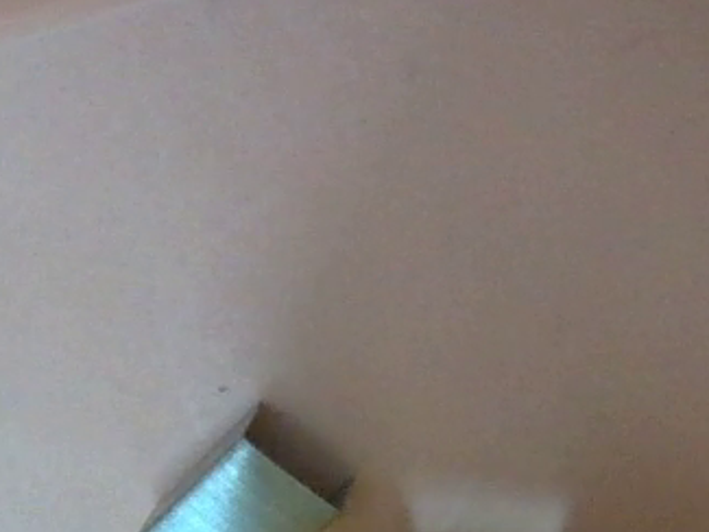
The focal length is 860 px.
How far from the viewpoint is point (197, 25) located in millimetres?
72

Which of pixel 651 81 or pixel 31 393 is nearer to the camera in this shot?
pixel 651 81

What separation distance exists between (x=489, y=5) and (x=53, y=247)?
0.046 m

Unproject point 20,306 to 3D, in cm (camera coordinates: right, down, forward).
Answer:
(-3.2, 0.4, 8.7)

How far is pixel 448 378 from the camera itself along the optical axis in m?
0.079

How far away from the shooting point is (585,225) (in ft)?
0.230

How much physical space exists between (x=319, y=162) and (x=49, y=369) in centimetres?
3.7

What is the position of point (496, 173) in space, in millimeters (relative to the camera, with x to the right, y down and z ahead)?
(12, -8, 70)

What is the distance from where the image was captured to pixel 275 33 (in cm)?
7.0

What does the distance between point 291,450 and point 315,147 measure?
3.1 centimetres

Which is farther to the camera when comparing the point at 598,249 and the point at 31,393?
the point at 31,393

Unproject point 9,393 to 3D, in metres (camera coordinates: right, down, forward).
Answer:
(-0.035, 0.013, 0.092)

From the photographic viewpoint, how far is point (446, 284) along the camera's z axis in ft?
0.247

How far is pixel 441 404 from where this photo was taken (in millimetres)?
80

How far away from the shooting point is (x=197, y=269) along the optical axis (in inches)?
3.18

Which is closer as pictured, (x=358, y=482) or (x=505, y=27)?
(x=505, y=27)

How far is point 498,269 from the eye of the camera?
74 millimetres

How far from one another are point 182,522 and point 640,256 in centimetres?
5.1

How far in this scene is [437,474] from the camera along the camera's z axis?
0.273 ft
